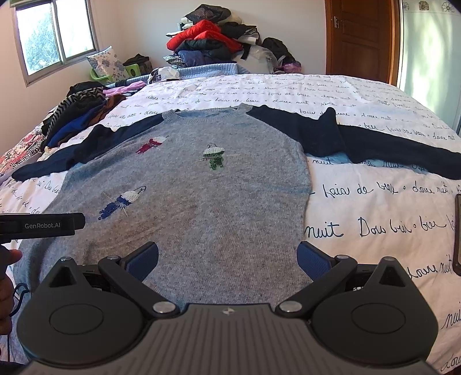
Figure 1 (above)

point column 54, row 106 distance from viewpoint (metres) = 1.549
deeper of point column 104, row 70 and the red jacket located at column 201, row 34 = point column 104, row 70
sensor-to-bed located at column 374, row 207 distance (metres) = 0.216
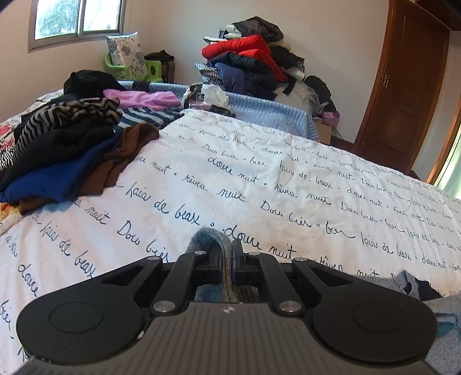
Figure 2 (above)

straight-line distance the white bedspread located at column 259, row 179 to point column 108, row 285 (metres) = 0.322
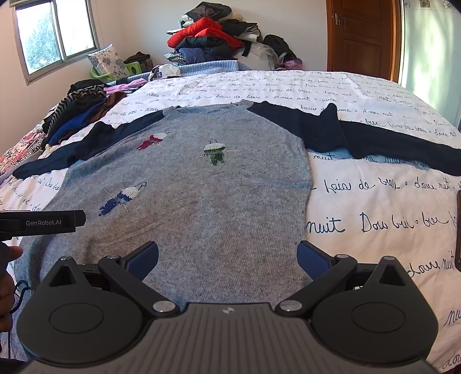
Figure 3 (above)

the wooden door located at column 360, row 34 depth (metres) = 1.601
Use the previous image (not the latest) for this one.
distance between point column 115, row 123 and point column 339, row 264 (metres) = 0.472
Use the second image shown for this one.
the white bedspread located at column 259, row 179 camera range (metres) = 0.365
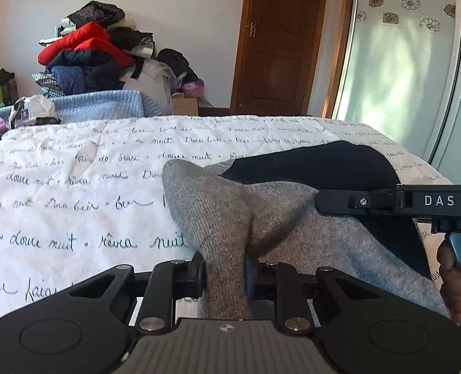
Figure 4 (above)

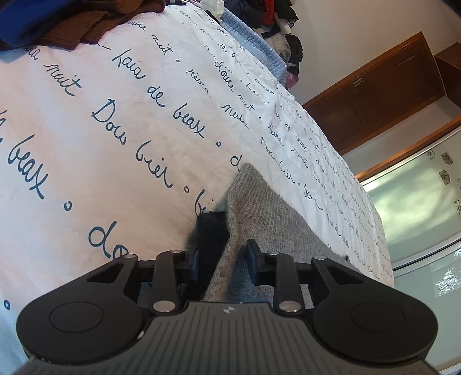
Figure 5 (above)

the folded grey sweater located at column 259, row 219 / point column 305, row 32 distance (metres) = 2.278
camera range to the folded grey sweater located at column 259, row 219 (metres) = 0.181
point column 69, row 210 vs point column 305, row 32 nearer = point column 69, row 210
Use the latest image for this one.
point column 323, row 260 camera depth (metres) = 0.090
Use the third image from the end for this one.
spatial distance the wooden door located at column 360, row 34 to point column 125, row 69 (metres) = 2.779
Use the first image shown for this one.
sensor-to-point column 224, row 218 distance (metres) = 0.232
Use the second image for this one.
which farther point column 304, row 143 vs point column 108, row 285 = point column 304, row 143
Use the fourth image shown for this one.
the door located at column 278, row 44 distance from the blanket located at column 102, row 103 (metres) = 2.052
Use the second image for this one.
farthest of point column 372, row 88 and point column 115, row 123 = point column 372, row 88
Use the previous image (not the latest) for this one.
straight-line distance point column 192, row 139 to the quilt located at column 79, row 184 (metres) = 0.212
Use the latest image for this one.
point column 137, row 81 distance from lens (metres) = 0.160
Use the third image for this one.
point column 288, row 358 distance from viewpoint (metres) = 0.036
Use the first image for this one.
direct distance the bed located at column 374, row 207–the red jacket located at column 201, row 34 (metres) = 1.982
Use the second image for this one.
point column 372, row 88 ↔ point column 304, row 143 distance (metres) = 2.037
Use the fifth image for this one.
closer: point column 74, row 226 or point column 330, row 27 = point column 74, row 226
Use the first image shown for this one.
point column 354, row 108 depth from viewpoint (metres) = 0.444
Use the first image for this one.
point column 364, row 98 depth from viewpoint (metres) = 0.494
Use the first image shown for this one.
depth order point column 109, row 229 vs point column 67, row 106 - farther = point column 67, row 106
